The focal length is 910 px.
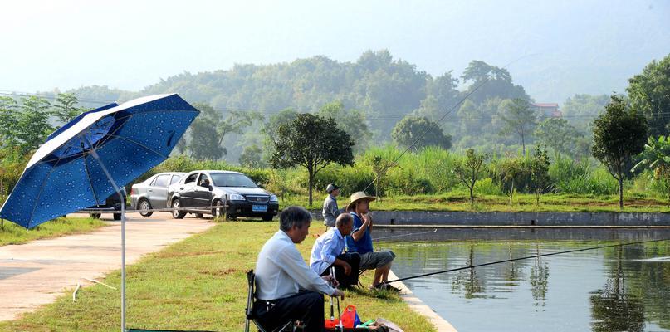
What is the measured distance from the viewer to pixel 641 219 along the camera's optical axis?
30344 mm

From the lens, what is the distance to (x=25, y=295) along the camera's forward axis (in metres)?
10.4

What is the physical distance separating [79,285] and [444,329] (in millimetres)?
4503

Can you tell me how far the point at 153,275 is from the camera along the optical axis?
1217 centimetres

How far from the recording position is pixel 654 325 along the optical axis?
9.85m

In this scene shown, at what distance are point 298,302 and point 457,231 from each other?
20345mm

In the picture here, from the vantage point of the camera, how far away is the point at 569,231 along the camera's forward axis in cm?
2709

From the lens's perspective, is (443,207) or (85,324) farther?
(443,207)

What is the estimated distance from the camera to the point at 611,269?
621 inches

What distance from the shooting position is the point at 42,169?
7.38 meters

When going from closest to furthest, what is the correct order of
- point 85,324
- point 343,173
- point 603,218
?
point 85,324
point 603,218
point 343,173

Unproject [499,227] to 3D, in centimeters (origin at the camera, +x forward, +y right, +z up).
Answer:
(2766, 499, -188)

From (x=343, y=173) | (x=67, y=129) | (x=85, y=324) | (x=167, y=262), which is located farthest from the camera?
(x=343, y=173)

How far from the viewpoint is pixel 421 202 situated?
3544cm

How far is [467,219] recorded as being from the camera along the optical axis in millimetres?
31156

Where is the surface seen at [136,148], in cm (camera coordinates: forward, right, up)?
(823, -179, 15)

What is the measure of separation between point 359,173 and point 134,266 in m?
28.4

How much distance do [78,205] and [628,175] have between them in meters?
48.8

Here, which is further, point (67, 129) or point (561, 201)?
point (561, 201)

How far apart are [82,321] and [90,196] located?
151 centimetres

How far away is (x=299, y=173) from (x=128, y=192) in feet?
28.0

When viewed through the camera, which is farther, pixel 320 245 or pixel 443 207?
pixel 443 207

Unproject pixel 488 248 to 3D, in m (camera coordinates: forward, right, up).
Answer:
(20.17, 3.40, -1.83)
